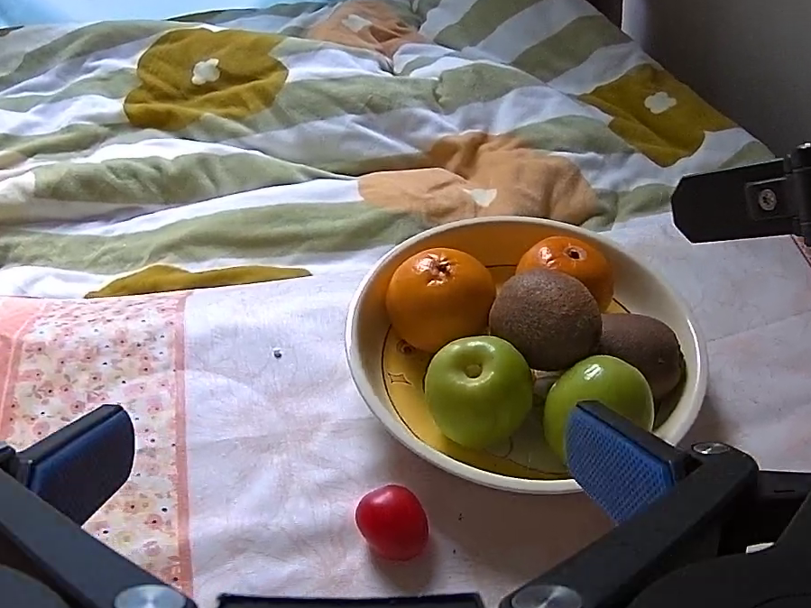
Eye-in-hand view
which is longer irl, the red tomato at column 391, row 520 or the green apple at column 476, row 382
the green apple
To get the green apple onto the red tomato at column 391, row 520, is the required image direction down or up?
down
